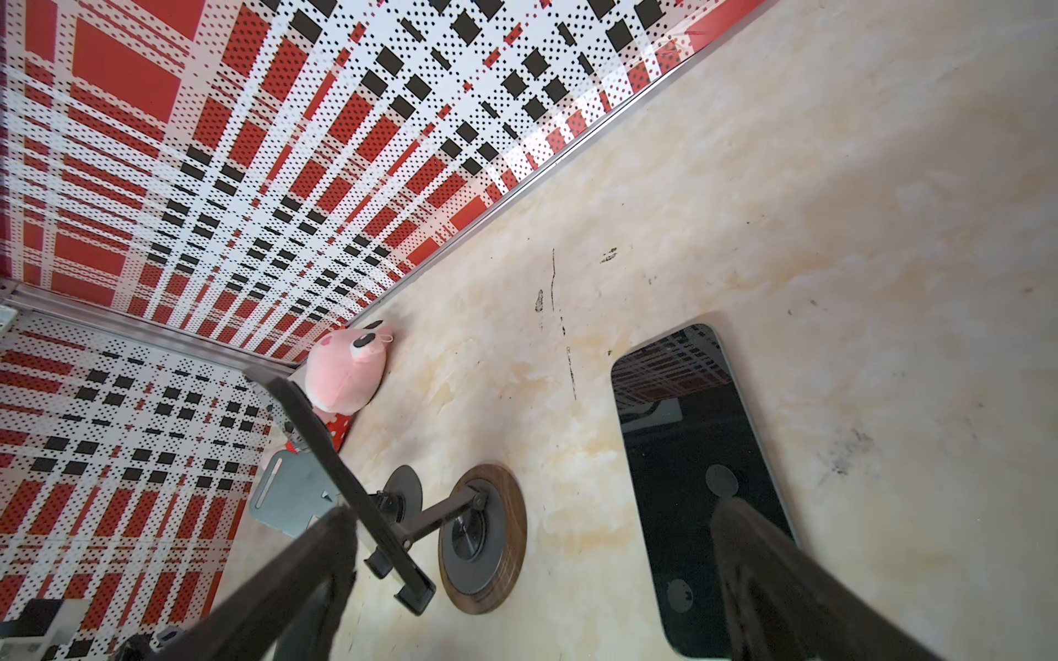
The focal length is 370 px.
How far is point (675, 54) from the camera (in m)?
0.358
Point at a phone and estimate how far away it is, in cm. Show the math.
Position in the image: (692, 448)
Edge pixels: (637, 506), (771, 477)
Apparent span = √((771 − 637)² + (506 − 477)²) = 137 px
Actual span ≈ 6.8 cm
Depth = focal length × actual span ÷ apparent span = 370 × 6.8 ÷ 137 = 18.4 cm
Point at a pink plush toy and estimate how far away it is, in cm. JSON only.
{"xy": [347, 356], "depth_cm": 44.4}
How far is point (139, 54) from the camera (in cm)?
35.8
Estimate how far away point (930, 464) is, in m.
0.145
